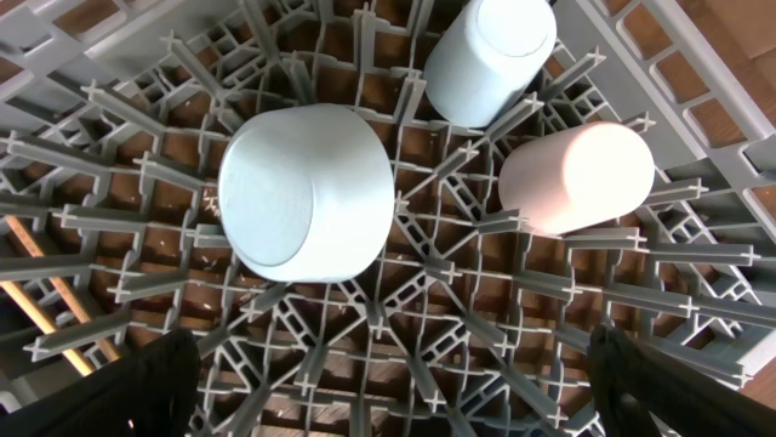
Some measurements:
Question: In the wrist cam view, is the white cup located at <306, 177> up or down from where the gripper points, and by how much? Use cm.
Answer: up 0.4

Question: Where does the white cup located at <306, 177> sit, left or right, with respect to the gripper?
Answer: left

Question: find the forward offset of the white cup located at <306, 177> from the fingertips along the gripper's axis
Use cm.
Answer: 12.3

